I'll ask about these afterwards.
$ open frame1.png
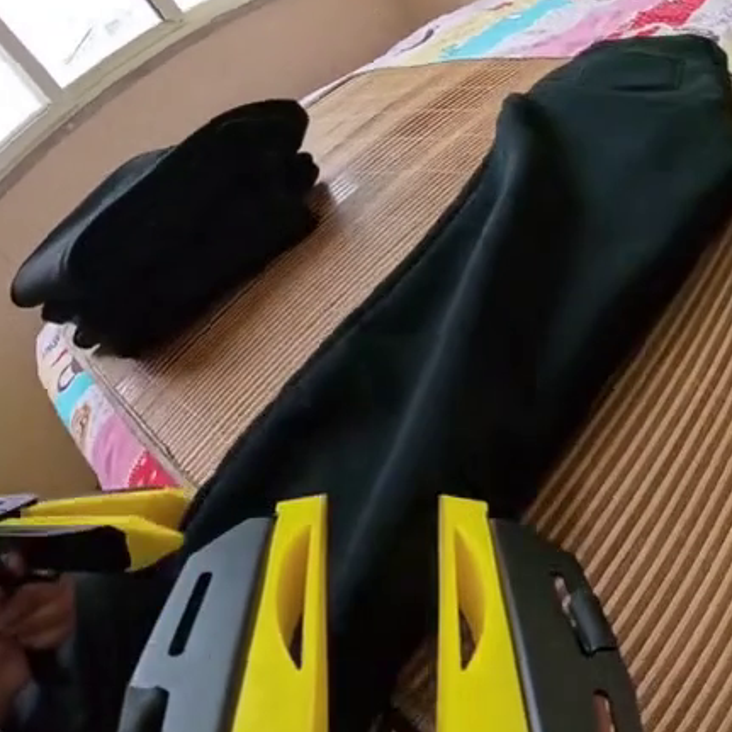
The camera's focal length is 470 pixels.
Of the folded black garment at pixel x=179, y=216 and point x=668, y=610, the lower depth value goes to point x=668, y=610.
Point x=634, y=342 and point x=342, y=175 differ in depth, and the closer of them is point x=634, y=342.
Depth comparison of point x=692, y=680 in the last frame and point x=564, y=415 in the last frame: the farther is point x=564, y=415 in the last frame.
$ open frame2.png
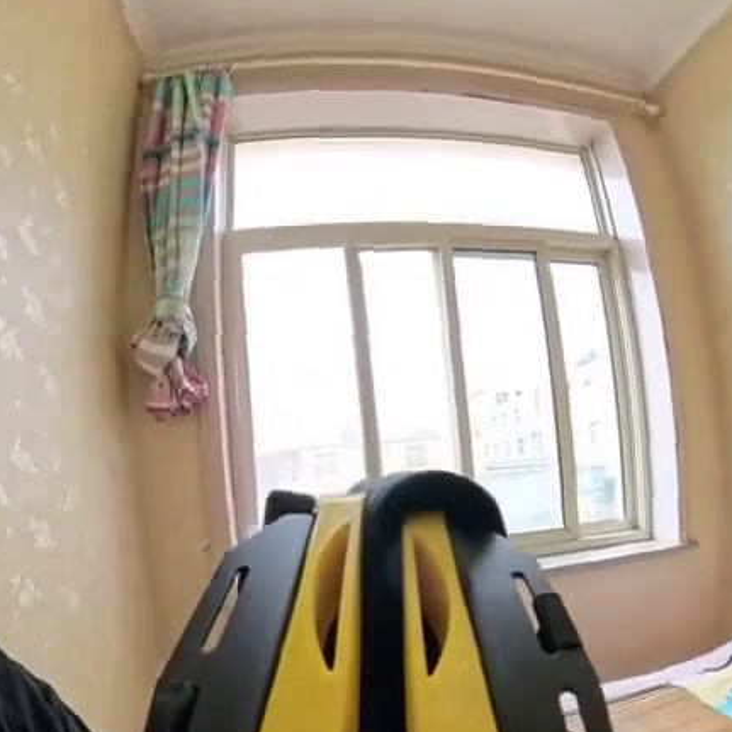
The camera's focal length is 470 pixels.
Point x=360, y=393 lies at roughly 184.0 centimetres from the camera.
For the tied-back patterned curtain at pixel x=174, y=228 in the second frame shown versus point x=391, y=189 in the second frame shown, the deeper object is point x=391, y=189 in the second frame shown.
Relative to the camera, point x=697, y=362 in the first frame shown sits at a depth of 21.8 centimetres.
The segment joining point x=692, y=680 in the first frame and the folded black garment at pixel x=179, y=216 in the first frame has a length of 53.4 centimetres.
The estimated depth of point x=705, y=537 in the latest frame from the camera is 155.9 centimetres.
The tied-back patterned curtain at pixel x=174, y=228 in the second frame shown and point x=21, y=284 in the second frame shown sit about 64.5 centimetres from each other.
